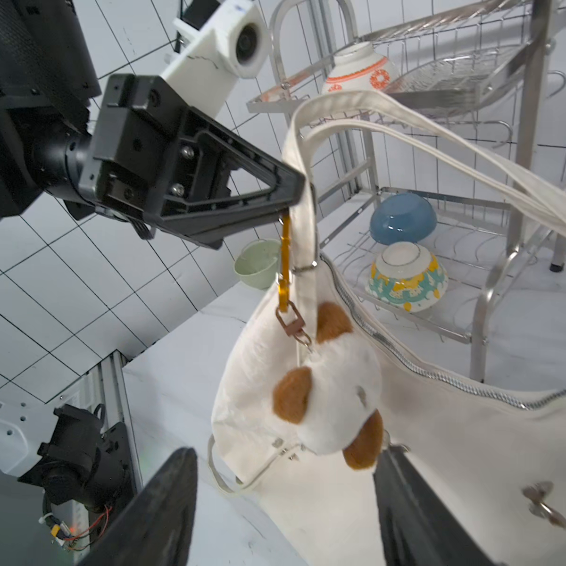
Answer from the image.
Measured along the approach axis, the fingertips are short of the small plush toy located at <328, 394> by 67 millimetres.
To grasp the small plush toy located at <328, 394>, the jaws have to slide right.
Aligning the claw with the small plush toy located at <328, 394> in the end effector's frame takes 22 millimetres right and 40 millimetres down.
